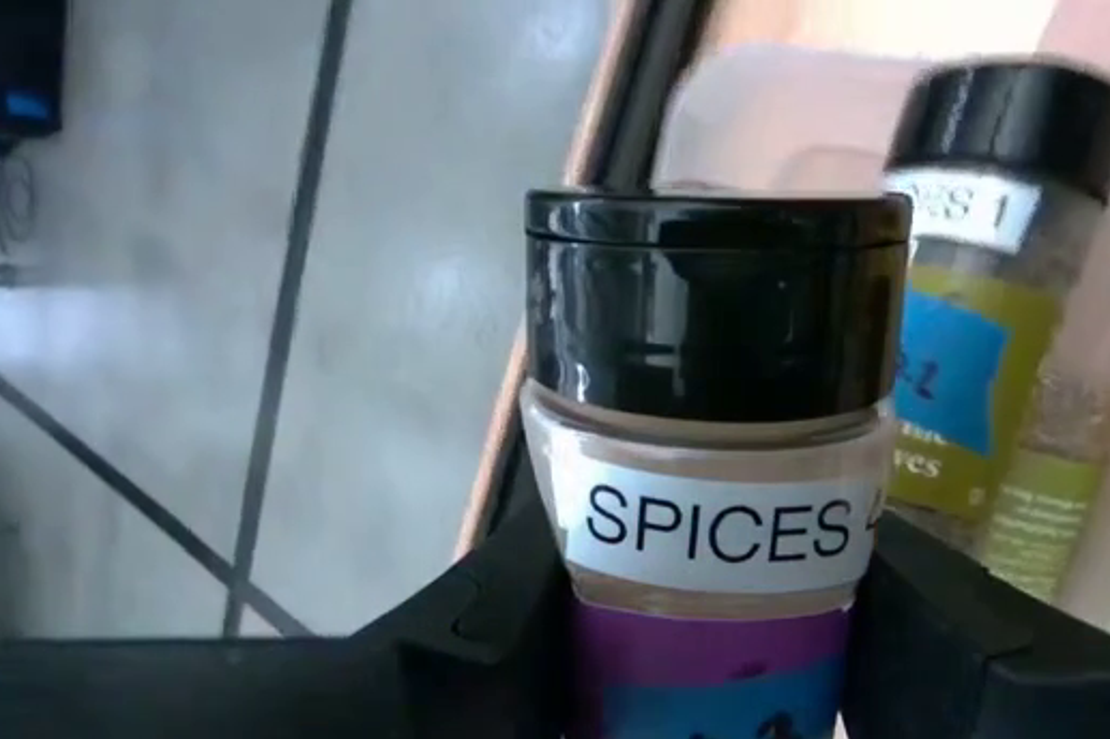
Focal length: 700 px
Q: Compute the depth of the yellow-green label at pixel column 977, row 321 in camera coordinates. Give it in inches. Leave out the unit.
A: 5.1
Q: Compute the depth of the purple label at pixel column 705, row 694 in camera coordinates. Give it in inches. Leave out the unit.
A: 2.8
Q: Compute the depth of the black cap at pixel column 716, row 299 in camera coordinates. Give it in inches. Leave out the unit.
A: 2.4
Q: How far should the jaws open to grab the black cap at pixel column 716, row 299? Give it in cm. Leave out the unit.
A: 2.0
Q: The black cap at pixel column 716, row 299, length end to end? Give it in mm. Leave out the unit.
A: 37
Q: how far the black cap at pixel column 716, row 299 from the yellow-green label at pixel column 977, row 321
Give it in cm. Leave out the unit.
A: 9.0
